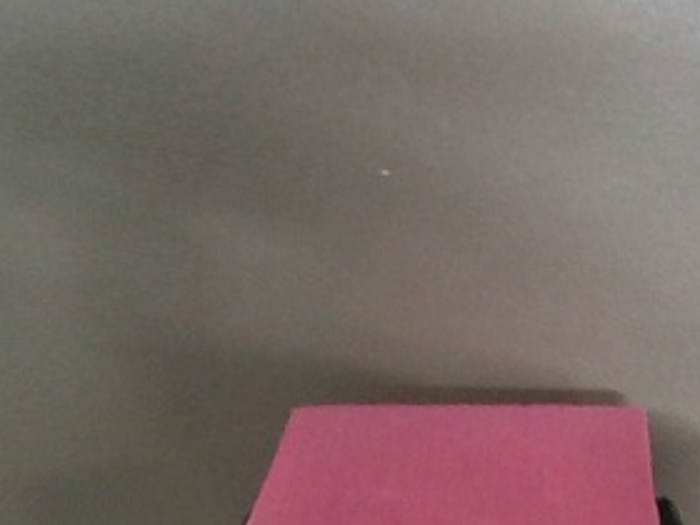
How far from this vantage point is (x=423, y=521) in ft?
0.415

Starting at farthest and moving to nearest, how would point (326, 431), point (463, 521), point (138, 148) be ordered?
point (138, 148) > point (326, 431) > point (463, 521)

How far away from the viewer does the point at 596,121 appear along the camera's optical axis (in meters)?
0.151

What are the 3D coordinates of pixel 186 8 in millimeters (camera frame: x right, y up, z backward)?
(-26, 41, -162)

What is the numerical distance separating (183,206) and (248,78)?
0.98 inches

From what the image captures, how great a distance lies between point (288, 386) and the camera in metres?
0.176

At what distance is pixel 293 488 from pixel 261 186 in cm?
5.4

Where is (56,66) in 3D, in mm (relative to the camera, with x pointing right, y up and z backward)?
(-48, 33, -170)

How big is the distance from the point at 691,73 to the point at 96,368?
115 mm

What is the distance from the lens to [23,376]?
0.187 m

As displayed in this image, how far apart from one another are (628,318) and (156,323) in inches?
3.22

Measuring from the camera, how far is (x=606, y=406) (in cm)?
16.3

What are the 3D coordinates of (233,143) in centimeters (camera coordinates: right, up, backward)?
(-1.9, 2.0, -16.6)

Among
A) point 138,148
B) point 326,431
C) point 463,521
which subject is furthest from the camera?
point 138,148

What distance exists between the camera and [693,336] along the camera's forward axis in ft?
0.512

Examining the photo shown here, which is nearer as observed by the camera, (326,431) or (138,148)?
(326,431)

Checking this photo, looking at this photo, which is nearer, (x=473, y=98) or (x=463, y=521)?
(x=463, y=521)

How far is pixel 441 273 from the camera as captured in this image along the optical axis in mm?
164

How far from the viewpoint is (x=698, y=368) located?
15.7cm

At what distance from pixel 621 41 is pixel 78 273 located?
0.101m

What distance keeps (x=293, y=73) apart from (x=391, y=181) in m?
0.024

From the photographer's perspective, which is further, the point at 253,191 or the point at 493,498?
the point at 253,191

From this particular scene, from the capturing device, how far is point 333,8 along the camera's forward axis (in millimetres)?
156
